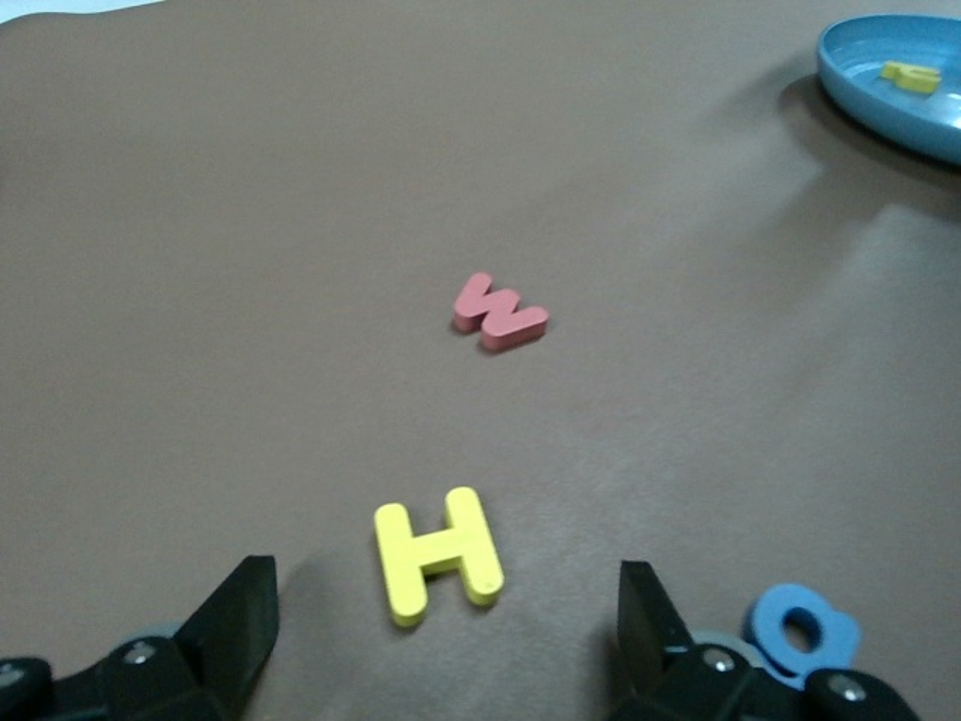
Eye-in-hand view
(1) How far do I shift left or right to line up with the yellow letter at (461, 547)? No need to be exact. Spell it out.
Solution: four millimetres to the right
